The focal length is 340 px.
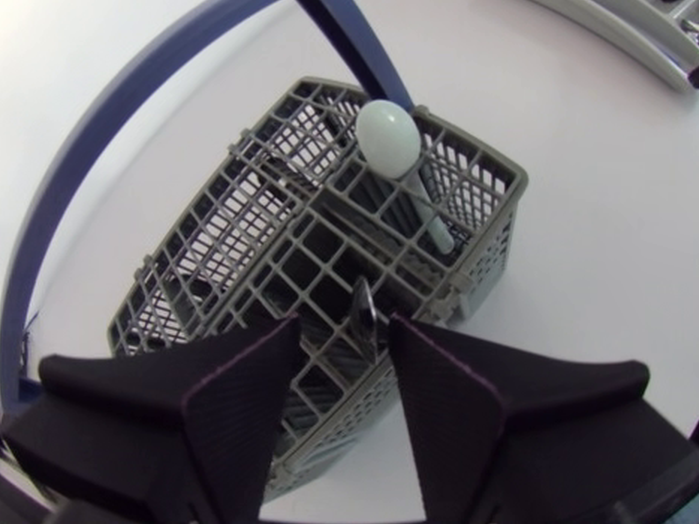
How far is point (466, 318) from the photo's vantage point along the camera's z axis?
0.682ft

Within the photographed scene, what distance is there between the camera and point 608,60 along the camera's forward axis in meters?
0.22

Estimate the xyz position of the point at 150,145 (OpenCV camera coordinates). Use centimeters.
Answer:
(-33.6, -19.0, 47.7)

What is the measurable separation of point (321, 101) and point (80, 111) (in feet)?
1.57

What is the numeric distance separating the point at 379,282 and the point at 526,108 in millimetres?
235

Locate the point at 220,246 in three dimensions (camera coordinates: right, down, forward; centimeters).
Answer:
(-6.6, -0.7, 16.6)

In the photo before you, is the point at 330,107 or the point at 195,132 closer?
the point at 330,107

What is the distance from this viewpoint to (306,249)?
14.1 centimetres

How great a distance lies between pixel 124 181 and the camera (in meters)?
0.47

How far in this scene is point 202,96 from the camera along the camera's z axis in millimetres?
460

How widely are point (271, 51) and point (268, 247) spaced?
0.42 metres

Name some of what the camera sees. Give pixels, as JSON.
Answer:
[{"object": "slim metal handle", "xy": [365, 301]}]

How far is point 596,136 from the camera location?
215 millimetres

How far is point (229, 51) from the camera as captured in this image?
0.47m

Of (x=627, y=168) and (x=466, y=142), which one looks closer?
(x=466, y=142)

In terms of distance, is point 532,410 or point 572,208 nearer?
point 532,410

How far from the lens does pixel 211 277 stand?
0.16 meters

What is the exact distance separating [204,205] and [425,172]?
0.406ft
